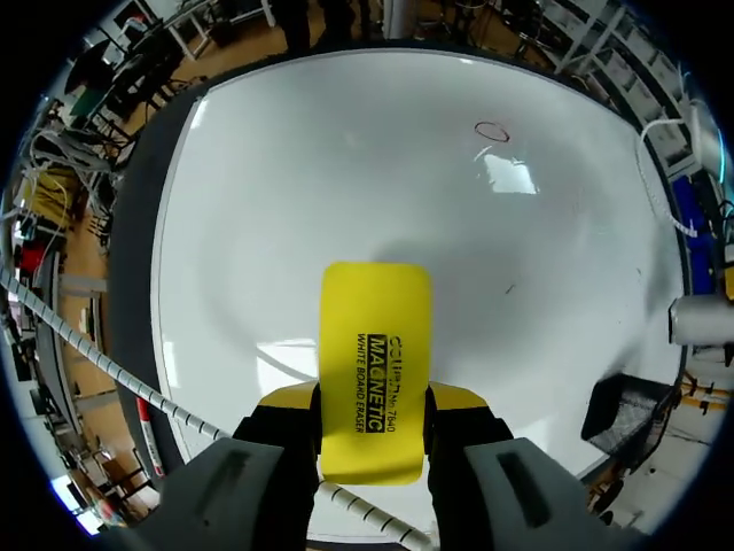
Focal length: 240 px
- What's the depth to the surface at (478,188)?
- About 18.2 centimeters
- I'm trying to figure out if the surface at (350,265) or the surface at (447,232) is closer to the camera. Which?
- The surface at (350,265)
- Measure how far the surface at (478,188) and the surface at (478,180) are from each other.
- About 0.8 centimeters
